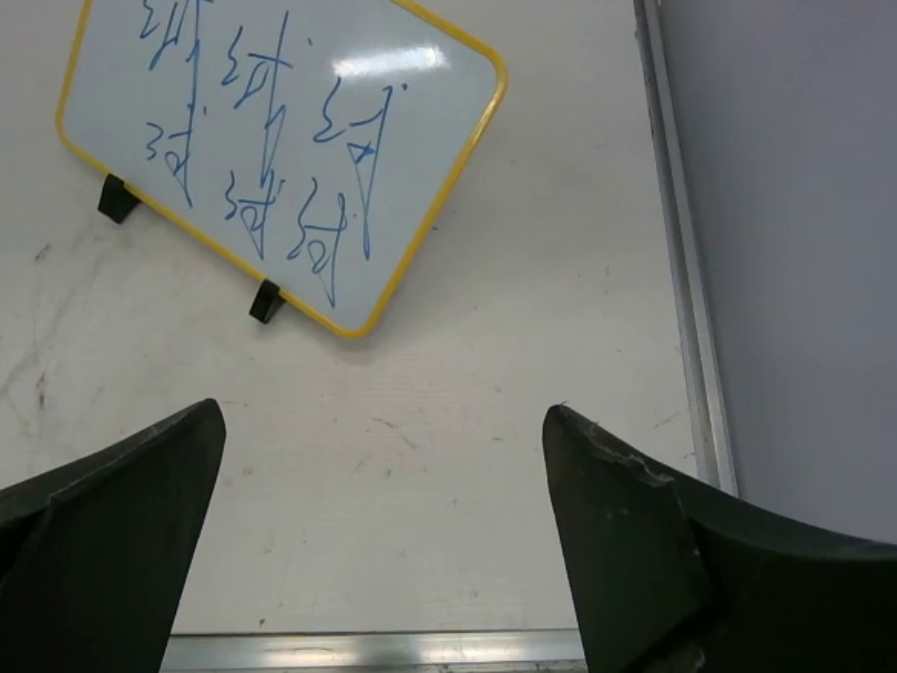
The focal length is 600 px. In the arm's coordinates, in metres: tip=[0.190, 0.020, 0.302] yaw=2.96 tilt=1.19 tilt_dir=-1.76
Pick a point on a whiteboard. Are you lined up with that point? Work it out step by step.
Whiteboard: pixel (299, 115)
Going straight down, the gripper lands at: (385, 494)
Offset right in the picture ~ -0.060 m
Offset up in the picture ~ 0.235 m
Picture right, in the arm's axes = (cos(yaw), sin(yaw)) = (cos(2.96), sin(2.96)) = (-0.984, 0.181)
Picture up, in the arm's axes = (-sin(yaw), cos(yaw)) = (-0.181, -0.984)
Move = offset right * picture right + offset up * picture up = -0.060 * (-0.984, 0.181) + 0.235 * (-0.181, -0.984) = (0.017, -0.242) m
Goal = tip + move = (0.190, 0.020) + (0.017, -0.242) = (0.207, -0.222) m
Length of the move = sqrt(0.017**2 + (-0.242)**2) = 0.243 m
Lined up (within 0.02 m)? 0.243 >= 0.02, so no
